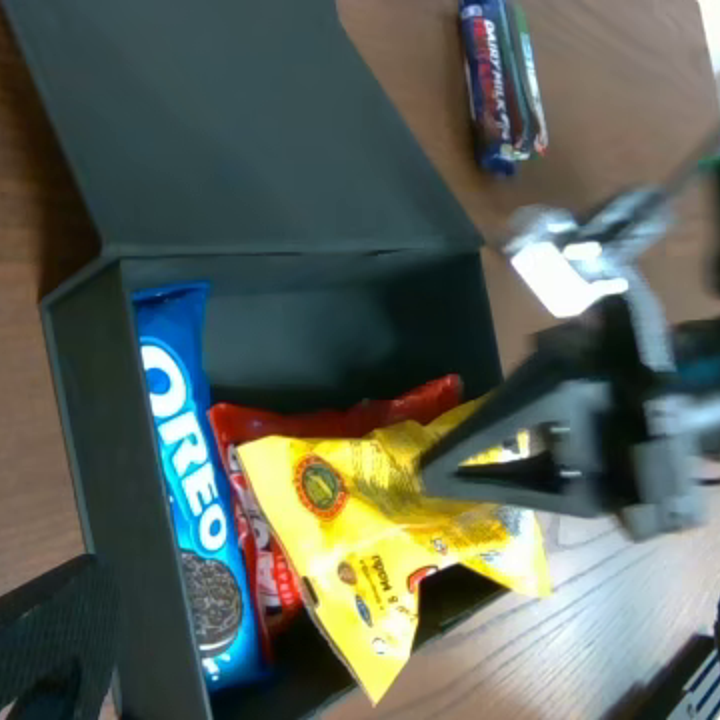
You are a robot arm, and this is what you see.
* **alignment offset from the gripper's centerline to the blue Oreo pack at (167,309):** 4.1 inches left, 1.1 inches down
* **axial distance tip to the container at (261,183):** 8.2 inches
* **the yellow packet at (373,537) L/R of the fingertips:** left
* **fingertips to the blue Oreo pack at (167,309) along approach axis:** 7.2 inches
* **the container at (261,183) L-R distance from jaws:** 2.6 inches left
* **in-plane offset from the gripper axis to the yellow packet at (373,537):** 0.7 inches left, 4.8 inches down
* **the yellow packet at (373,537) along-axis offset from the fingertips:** 5.9 inches
